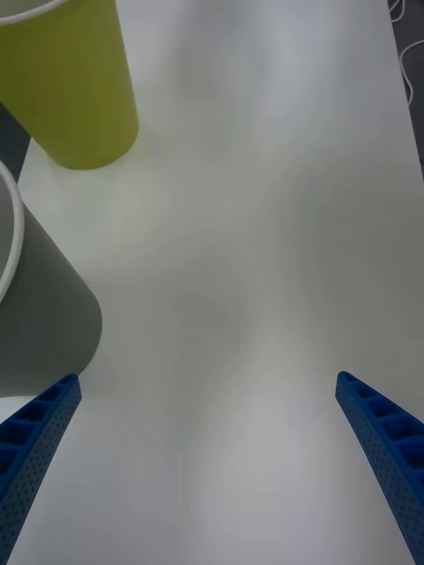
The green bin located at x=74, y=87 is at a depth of 15.5 inches.
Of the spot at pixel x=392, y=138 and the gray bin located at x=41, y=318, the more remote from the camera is the spot at pixel x=392, y=138.
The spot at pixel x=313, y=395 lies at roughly 15.6 inches from the camera.
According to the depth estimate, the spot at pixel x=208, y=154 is 20.8 inches from the camera.
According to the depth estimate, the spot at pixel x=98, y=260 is 18.7 inches from the camera.
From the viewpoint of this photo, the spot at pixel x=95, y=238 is 19.2 inches away.
